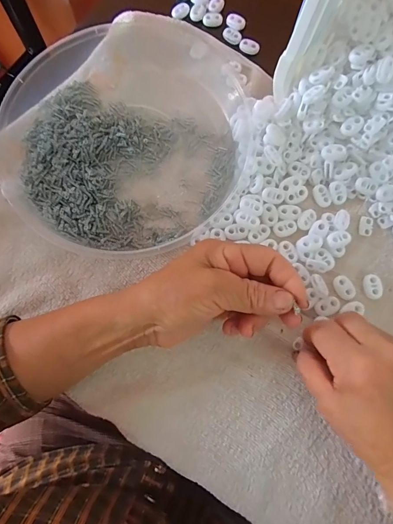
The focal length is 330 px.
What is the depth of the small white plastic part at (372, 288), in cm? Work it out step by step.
Endpoints: (373, 274), (373, 300)
True size ≈ 2.3 cm
Apparent size = 300 - 274 = 26 px
Distance from the camera = focal length · true size / apparent size = 330 · 2.3 / 26 = 29.2 cm
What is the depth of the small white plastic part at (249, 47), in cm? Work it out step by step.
Endpoints: (239, 43), (259, 51)
True size ≈ 2.4 cm
Apparent size = √((259 - 239)² + (51 - 43)²) = 22 px
Distance from the camera = focal length · true size / apparent size = 330 · 2.4 / 22 = 36.0 cm
